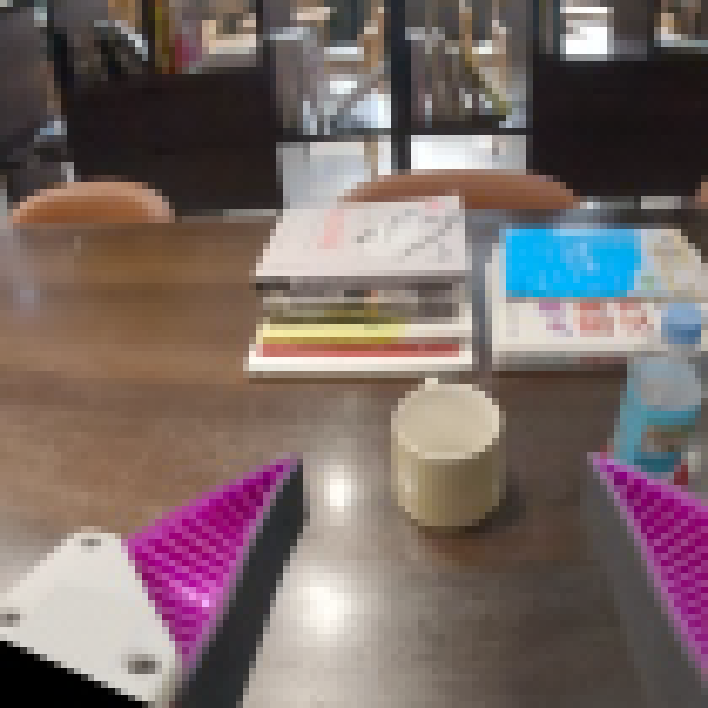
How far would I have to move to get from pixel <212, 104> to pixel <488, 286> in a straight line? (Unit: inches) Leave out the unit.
48.9
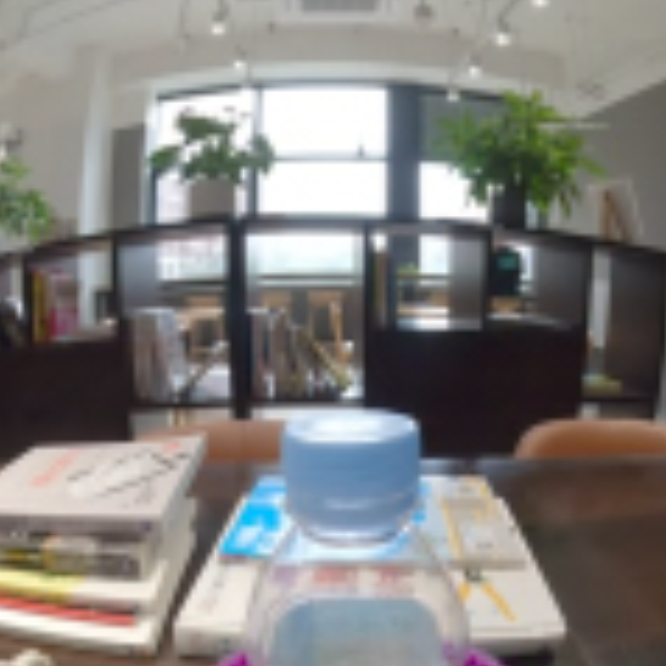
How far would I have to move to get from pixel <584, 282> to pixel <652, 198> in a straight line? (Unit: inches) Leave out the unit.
126.4
